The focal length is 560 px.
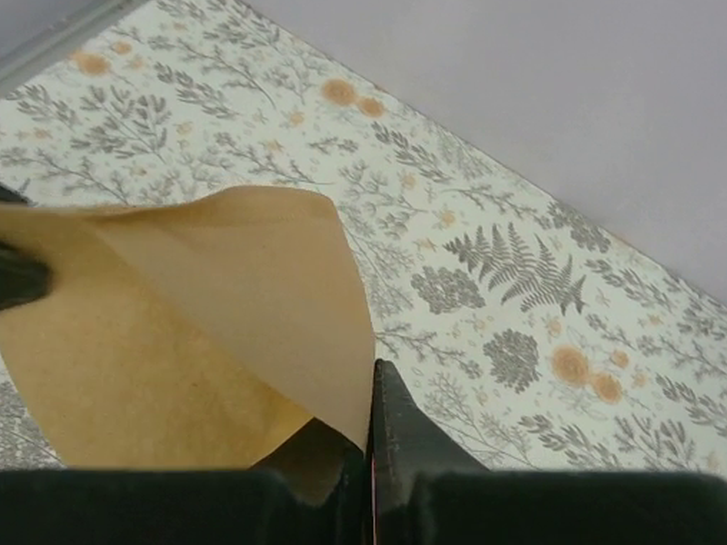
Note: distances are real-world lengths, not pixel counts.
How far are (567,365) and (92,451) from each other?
0.476 m

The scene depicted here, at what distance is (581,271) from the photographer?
23.31 inches

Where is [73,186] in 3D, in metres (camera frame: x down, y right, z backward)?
(-0.078, -0.265, -0.521)

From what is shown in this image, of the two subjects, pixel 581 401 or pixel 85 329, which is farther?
pixel 581 401

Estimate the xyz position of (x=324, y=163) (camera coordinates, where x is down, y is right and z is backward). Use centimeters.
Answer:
(-11.2, -4.1, -59.1)

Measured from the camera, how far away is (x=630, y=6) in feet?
1.504

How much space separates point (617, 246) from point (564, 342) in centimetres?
14.9

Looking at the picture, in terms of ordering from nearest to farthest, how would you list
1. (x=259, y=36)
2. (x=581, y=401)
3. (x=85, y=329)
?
(x=85, y=329) → (x=581, y=401) → (x=259, y=36)

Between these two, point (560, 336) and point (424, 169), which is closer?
point (560, 336)

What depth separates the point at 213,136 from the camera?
0.579 m

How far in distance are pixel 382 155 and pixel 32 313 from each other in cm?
50.3

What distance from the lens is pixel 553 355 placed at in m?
0.535

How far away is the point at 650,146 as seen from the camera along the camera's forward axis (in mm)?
532

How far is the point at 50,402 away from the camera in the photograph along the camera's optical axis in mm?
142

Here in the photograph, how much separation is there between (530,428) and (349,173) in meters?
0.309

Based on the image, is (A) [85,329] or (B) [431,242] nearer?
(A) [85,329]

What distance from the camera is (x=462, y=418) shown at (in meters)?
0.486

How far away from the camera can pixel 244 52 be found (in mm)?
645

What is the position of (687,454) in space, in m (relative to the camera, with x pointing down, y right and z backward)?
(0.173, 0.308, -0.513)

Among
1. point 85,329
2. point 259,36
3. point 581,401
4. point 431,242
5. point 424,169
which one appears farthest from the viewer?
point 259,36

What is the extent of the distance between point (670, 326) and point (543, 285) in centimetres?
14.7

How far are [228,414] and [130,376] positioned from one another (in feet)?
0.087

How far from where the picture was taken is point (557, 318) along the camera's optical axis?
1.829ft
